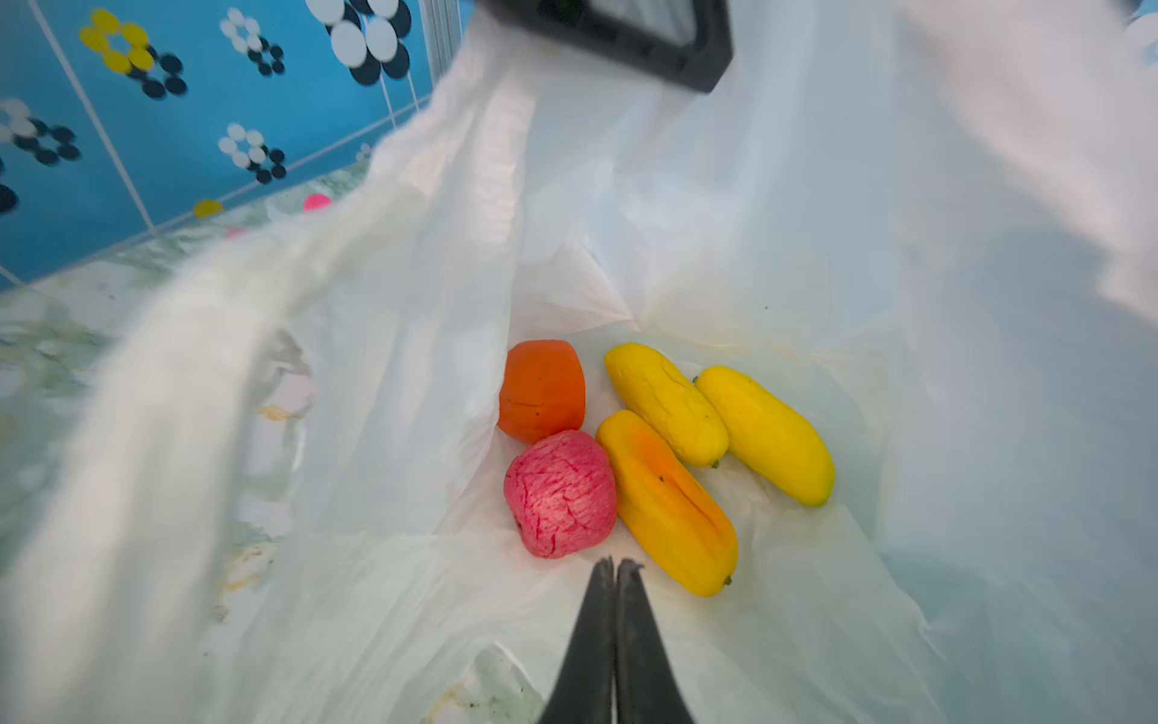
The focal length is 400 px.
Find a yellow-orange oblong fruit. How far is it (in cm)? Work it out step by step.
Position in the image: (669, 511)
Edges: (631, 531), (694, 478)
Apparent size = √((694 - 631)² + (531 - 478)²) = 82 px
Physical size ≈ 5.3 cm
Distance = focal length · physical size / apparent size = 400 · 5.3 / 82 = 25.9 cm
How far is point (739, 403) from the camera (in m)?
0.31
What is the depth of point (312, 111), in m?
0.53
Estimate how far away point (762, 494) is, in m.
0.31
